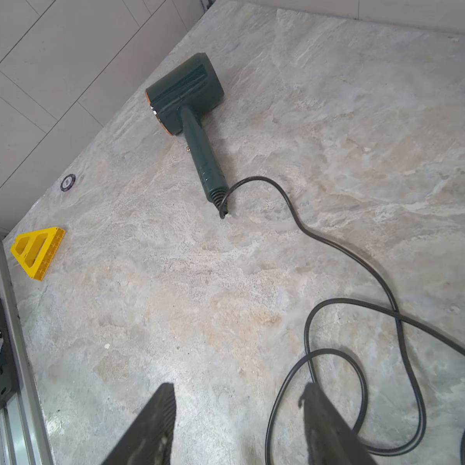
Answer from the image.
How far forward is the dark green hair dryer at pixel [187, 93], measured from the fingertips along where the gripper points, in centimetres? Roughly is fine. Format: JSON
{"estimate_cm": 41}

Gripper-to-dark green hair dryer at pixel [187, 93] alignment offset, please. In centimetres, please. Roughly is fine. Format: JSON Count right and down as positive.
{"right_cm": -8, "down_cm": -11}

